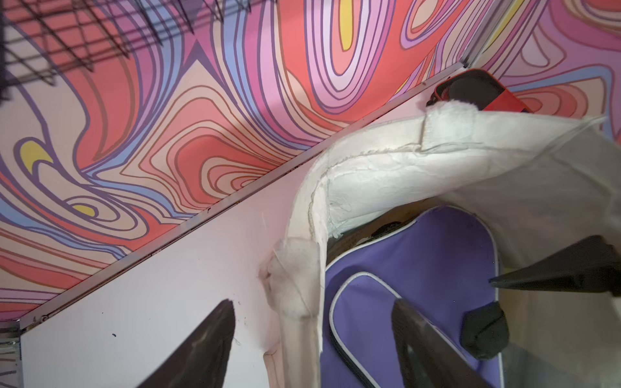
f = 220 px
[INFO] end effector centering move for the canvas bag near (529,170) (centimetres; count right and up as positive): [18.4, 2.0]
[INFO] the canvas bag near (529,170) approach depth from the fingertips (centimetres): 10.8
